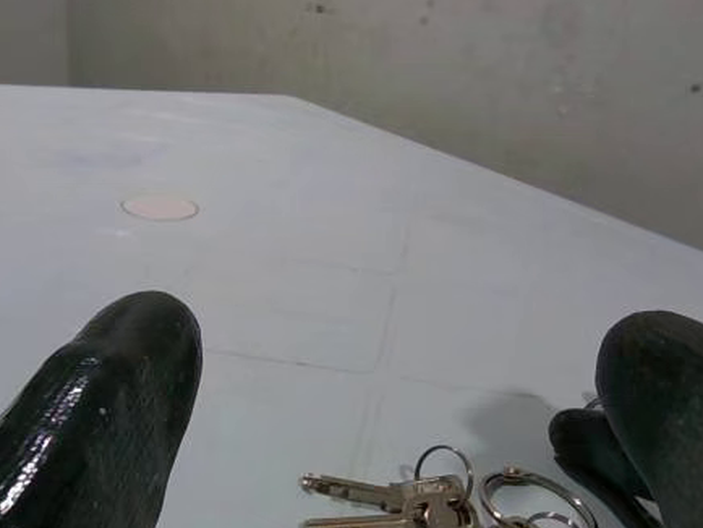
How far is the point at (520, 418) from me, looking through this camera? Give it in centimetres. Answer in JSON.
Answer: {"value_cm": 27.4}
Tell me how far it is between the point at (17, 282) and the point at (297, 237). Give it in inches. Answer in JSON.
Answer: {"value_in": 6.7}
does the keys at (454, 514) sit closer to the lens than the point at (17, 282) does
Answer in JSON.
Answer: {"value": true}
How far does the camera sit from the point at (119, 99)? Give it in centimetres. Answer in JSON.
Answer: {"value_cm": 72.4}
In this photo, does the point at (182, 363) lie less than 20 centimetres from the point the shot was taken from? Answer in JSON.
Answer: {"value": true}
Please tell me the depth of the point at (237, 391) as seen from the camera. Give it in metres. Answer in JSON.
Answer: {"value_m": 0.258}
